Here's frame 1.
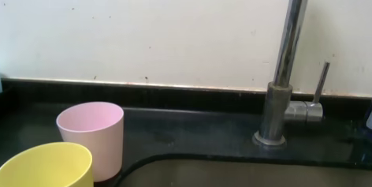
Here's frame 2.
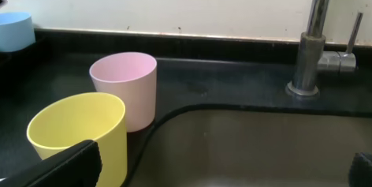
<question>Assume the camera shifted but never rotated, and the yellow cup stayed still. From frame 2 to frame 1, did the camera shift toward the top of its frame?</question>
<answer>Yes.</answer>
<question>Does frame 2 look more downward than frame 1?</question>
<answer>Yes.</answer>
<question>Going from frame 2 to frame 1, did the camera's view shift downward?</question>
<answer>No.</answer>
